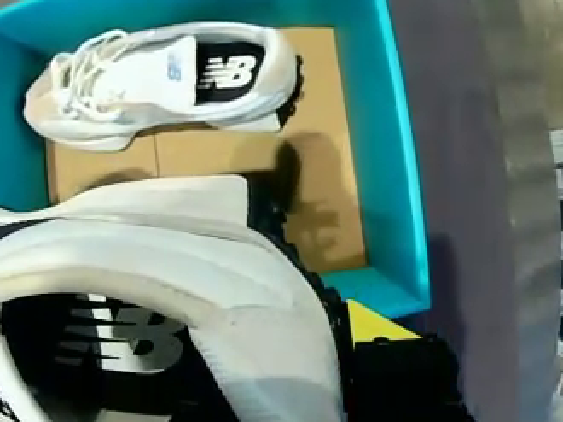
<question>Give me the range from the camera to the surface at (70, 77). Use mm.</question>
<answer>The surface at (70, 77) sits about 260 millimetres away.</answer>
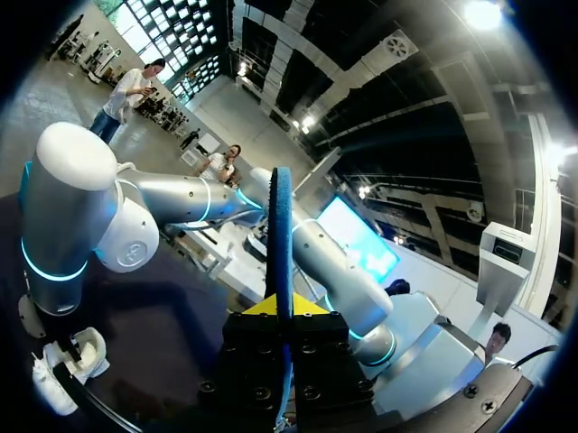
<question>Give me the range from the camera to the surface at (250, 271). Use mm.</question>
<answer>The surface at (250, 271) sits about 3275 millimetres away.</answer>
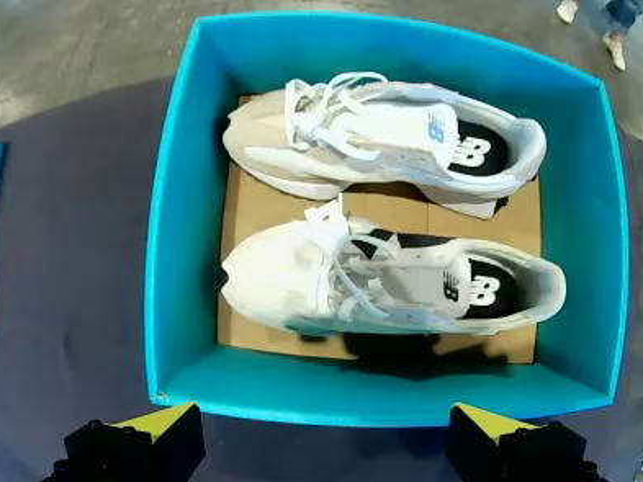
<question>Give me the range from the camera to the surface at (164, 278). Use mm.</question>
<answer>The surface at (164, 278) sits about 217 millimetres away.</answer>
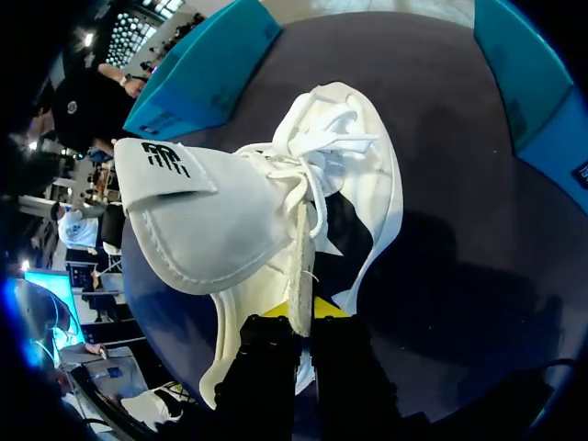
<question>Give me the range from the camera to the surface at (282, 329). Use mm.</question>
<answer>The surface at (282, 329) sits about 75 millimetres away.</answer>
